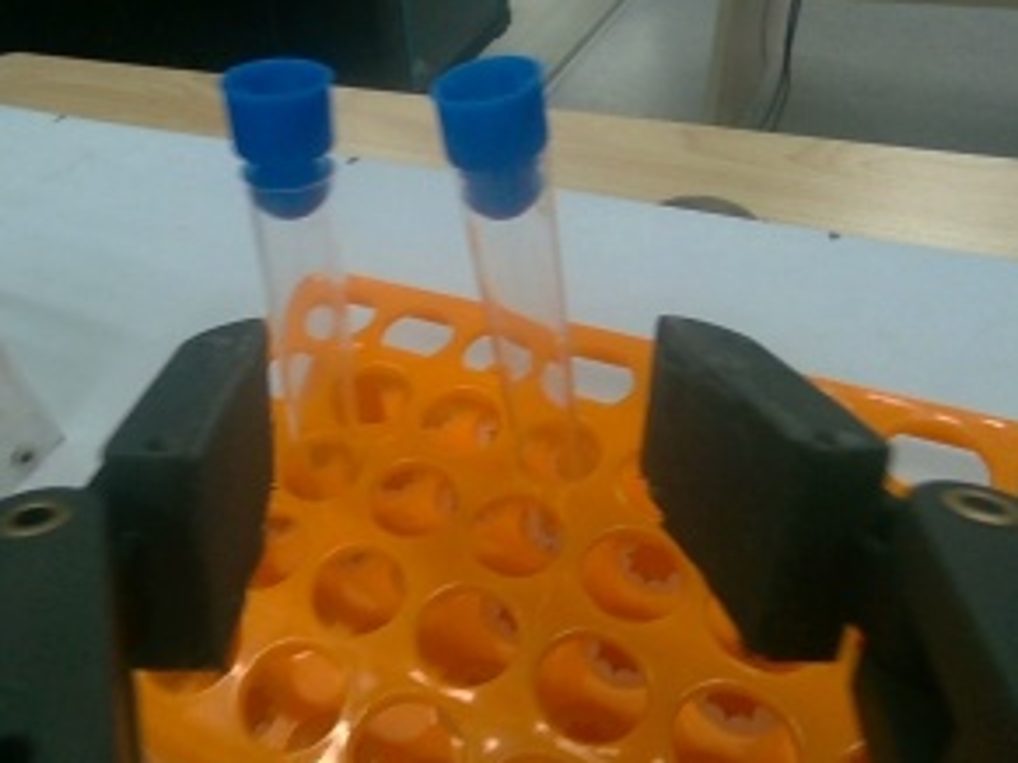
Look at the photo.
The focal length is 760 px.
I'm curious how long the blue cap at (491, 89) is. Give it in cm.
2 cm
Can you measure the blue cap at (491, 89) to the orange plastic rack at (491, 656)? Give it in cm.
9 cm
